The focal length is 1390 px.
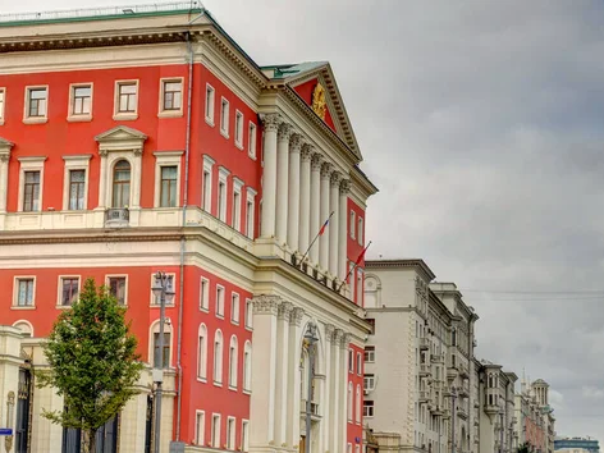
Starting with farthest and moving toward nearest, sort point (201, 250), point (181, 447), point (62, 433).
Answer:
point (201, 250) > point (62, 433) > point (181, 447)

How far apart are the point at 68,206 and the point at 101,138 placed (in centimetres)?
433

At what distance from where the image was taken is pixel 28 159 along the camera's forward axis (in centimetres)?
7991

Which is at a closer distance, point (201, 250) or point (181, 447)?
point (181, 447)

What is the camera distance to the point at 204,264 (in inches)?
3067

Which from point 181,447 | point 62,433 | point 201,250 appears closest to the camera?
point 181,447

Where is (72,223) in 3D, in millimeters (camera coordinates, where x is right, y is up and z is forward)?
(-12974, 181, 78499)

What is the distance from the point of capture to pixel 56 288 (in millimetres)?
77822

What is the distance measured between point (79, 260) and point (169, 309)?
5966 mm

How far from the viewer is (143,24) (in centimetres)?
7938

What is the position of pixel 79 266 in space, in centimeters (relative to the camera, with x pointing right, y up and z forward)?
(-1244, -226, 7787)

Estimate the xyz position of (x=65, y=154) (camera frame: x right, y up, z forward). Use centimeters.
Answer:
(-1349, 413, 7944)

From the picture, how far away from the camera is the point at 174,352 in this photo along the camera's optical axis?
249ft

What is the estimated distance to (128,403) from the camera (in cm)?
6800

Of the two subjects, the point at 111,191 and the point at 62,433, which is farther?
the point at 111,191

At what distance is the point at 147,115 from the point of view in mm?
78628

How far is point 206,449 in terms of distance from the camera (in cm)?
7758

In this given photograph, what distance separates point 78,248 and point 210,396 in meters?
11.2

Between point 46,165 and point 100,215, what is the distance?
473 centimetres

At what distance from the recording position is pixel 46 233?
3077 inches

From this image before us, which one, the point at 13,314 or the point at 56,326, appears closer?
the point at 56,326

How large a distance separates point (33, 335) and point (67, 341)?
54.8 feet

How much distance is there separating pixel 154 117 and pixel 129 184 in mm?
4072
